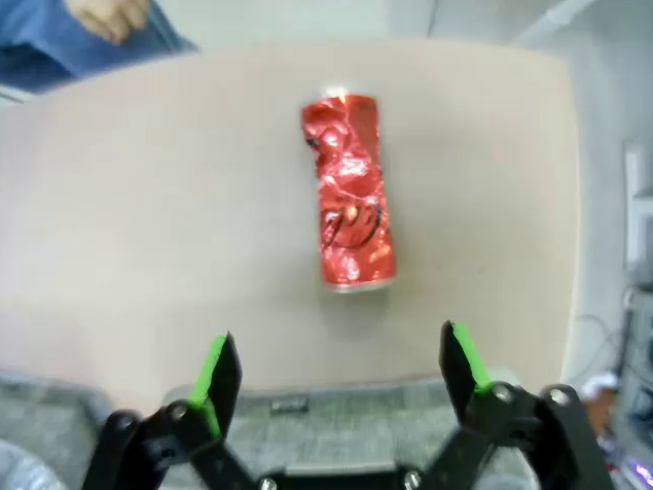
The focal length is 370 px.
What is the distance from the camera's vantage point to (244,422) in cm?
26.4

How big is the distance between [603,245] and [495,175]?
1.081 meters

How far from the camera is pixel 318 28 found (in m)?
1.003

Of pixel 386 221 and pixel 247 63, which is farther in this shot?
pixel 247 63

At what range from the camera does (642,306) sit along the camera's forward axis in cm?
96.0

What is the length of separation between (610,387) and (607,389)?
16 millimetres

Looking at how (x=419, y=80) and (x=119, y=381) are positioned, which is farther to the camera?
(x=119, y=381)

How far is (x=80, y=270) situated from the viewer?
0.965 ft

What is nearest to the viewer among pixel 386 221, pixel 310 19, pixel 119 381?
pixel 386 221

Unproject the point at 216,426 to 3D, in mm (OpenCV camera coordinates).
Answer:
(-33, 55, 101)

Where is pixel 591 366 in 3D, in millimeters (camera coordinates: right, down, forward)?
(956, 435, 1063)

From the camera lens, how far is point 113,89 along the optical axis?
0.900 feet

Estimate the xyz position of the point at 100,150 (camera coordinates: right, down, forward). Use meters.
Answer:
(-0.198, -0.083, 0.281)

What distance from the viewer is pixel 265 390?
29.7 cm

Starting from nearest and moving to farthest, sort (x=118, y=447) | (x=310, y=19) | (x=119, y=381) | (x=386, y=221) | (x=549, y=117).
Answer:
(x=118, y=447) < (x=386, y=221) < (x=549, y=117) < (x=119, y=381) < (x=310, y=19)

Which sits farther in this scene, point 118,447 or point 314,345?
point 314,345

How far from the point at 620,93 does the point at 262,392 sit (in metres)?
1.412

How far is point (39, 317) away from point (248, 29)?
1023 millimetres

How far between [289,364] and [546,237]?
234 mm

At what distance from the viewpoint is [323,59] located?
0.264 meters

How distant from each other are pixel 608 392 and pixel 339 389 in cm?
140.0

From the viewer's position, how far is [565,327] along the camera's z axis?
0.278 meters

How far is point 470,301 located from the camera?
0.279m
